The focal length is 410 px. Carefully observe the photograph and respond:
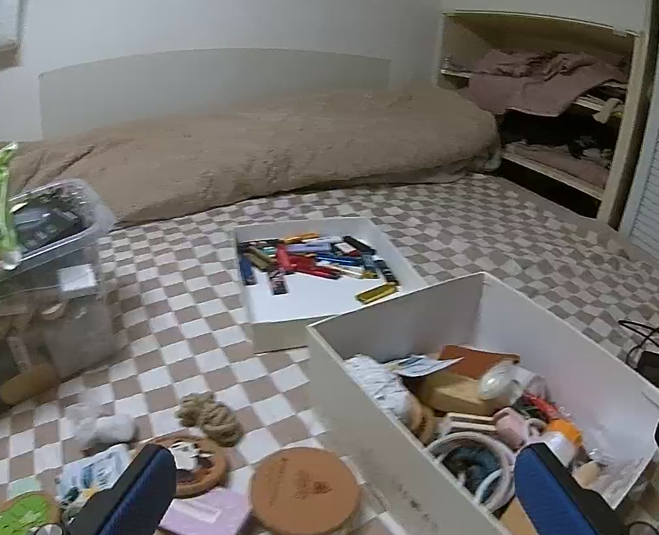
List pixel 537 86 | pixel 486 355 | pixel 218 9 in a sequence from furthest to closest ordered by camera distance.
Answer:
1. pixel 537 86
2. pixel 218 9
3. pixel 486 355

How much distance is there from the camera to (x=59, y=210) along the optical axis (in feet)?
1.420

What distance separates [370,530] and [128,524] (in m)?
0.301

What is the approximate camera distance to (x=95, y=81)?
3.080 ft

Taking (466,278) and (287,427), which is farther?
(466,278)

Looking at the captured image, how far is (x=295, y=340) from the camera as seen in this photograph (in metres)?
0.529

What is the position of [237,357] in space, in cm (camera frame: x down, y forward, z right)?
(11.5, 51.1, -12.1)

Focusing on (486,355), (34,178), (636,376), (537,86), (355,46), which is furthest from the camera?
(355,46)

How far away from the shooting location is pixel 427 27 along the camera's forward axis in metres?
1.361

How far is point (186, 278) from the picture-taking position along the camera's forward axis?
67.7cm

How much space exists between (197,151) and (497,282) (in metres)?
0.754

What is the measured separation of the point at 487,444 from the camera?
0.311 metres

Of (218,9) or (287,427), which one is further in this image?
(218,9)

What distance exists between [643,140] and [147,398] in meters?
1.273

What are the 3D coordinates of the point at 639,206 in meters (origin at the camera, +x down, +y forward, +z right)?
(-0.217, 0.907, 0.873)

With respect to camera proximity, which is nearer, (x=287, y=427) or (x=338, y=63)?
(x=287, y=427)

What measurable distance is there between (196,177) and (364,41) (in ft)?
2.703

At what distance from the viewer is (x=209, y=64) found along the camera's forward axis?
108.6 centimetres

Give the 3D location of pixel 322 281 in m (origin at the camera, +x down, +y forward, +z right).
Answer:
(0.023, 0.685, -0.011)

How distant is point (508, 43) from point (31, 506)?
6.306 feet

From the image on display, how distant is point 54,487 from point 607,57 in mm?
1738

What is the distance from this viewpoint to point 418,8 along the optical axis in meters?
1.304

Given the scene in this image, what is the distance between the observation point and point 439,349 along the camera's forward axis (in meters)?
0.521
